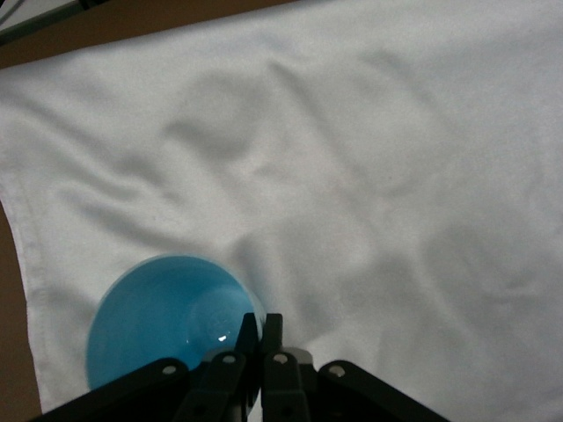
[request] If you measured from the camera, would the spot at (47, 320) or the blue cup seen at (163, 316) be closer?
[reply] blue cup seen at (163, 316)
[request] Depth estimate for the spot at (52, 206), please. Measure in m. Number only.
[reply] 0.227
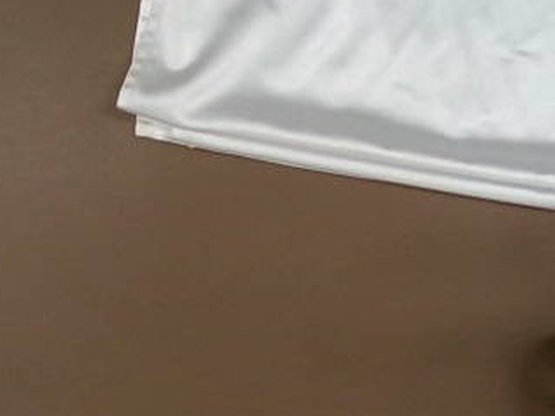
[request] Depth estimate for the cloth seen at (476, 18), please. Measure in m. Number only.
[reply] 0.557
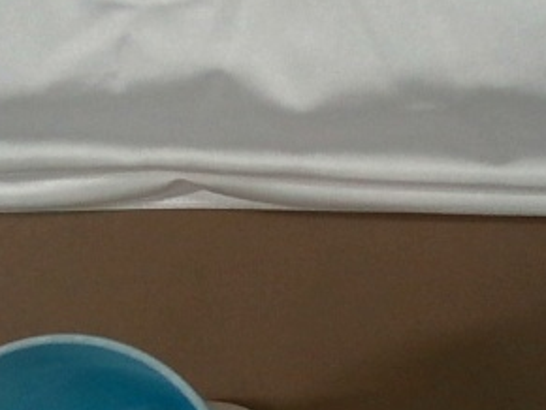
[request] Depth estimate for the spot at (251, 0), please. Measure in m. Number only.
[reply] 0.331
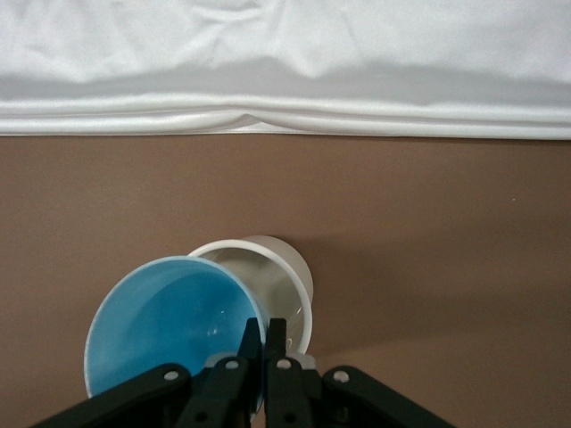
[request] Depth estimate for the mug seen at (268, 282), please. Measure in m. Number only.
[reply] 0.223
